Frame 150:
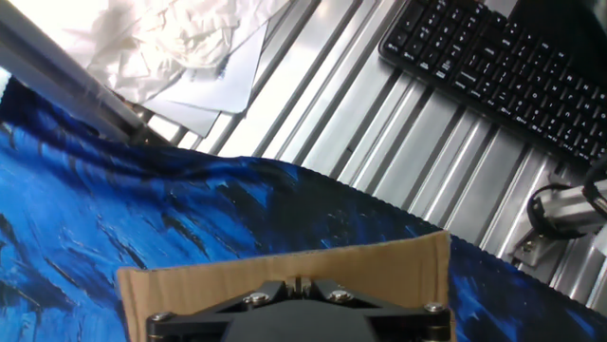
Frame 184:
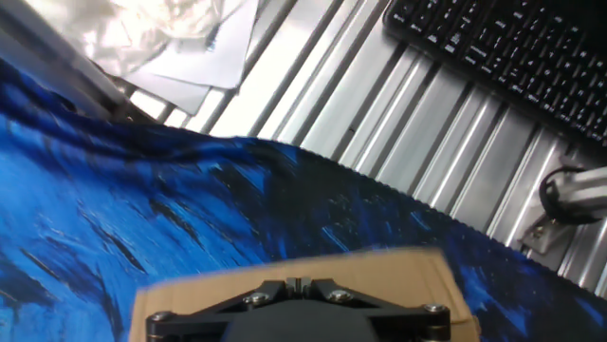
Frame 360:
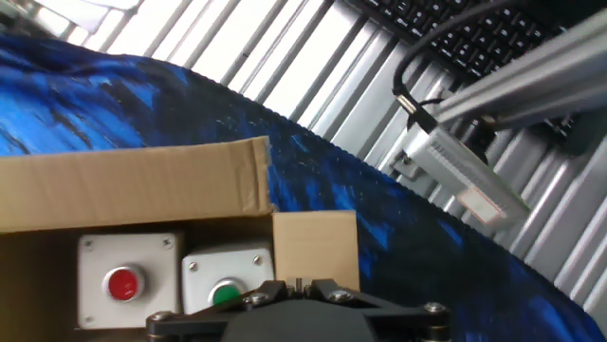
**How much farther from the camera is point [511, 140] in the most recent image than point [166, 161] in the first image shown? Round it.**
0.08 m.

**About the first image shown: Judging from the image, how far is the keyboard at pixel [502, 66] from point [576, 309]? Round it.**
0.25 m.

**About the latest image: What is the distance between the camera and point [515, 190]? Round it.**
0.49 m.

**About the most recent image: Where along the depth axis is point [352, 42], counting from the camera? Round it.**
0.50 m.

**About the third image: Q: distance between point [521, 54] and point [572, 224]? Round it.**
0.20 m.

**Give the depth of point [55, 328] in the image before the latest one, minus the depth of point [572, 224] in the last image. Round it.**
-0.12 m.

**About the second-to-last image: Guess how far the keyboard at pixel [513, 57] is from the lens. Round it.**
0.42 m.

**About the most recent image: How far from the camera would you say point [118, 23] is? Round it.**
0.49 m.

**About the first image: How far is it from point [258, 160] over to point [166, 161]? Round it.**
0.09 m.

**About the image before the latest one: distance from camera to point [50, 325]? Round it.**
0.37 m.

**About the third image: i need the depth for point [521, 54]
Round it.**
0.49 m.

